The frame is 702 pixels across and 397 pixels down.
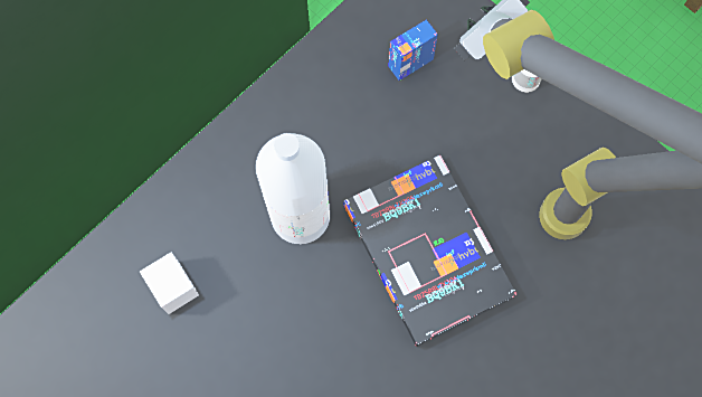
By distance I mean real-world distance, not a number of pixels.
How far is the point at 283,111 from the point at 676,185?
2.222ft

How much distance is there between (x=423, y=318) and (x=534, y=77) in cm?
40.2

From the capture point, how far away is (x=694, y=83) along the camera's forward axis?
7.831ft

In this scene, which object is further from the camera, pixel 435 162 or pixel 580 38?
pixel 580 38

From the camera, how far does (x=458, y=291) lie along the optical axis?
141.4 cm

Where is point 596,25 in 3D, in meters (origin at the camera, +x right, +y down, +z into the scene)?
(0.614, -0.434, 2.433)

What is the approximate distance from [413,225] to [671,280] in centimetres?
39.2

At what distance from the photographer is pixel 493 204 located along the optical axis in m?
1.477

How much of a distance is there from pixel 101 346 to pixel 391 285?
1.395 feet

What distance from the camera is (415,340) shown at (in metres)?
1.395

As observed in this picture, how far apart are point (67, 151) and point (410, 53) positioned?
798 mm

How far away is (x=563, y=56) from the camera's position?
3.389 feet

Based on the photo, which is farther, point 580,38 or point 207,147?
point 580,38

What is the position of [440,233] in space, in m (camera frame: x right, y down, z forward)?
(0.132, 0.051, 1.439)

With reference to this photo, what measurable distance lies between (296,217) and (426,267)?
223 millimetres

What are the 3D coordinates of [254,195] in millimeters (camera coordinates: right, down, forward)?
(-146, -5, 1483)

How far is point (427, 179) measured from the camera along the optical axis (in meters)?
1.463

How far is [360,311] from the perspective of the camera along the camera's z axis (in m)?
1.431

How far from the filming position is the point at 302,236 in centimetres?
141.9

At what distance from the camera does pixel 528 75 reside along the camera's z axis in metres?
1.472
